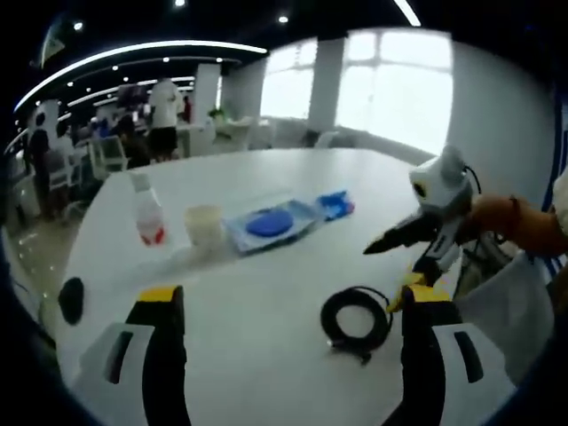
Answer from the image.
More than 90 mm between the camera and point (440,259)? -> yes
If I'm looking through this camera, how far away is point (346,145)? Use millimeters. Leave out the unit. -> 2661
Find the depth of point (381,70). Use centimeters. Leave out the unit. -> 187.4
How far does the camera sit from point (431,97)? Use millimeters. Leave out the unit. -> 1486
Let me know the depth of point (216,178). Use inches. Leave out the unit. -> 26.0
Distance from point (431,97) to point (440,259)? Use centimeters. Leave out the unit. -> 245.4
